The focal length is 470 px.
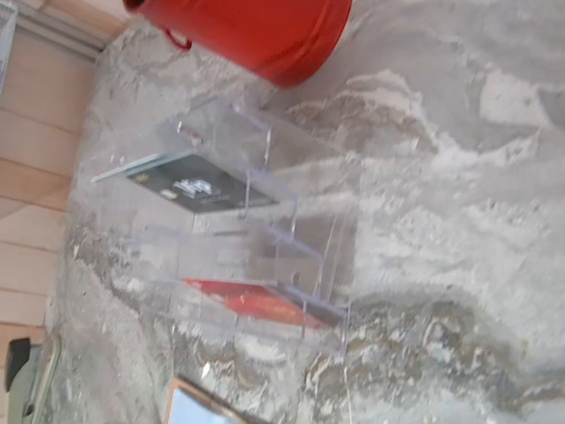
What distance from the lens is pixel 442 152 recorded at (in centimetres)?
22.9

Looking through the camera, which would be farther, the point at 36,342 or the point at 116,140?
the point at 36,342

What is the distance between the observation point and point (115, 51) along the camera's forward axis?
2.243 ft

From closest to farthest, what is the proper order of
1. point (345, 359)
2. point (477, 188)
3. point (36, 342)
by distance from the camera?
point (477, 188) → point (345, 359) → point (36, 342)

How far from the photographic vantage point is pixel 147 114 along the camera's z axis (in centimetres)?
53.3

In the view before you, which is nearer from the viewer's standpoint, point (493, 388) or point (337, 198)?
point (493, 388)

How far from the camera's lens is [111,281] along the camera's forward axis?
1.686 feet

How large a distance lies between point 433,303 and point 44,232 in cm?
71.8

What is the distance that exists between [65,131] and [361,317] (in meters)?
0.70

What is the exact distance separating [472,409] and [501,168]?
3.73 inches

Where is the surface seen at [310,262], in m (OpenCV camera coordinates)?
(0.015, 0.028, 0.279)

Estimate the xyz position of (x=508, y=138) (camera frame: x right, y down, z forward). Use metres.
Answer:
(0.095, -0.029, 0.206)

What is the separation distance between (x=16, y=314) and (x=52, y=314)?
0.11 metres

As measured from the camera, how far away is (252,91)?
0.37 metres

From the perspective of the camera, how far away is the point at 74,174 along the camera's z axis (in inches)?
28.63

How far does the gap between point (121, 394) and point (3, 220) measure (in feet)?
1.44

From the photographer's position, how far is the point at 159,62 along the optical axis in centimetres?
53.7

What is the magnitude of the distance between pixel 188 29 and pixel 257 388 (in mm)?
210

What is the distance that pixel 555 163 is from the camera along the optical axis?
0.621 feet

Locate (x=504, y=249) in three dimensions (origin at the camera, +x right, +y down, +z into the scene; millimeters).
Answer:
(90, 15, 197)

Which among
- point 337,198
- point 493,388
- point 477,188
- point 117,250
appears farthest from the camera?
point 117,250

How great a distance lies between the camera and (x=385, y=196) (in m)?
0.25
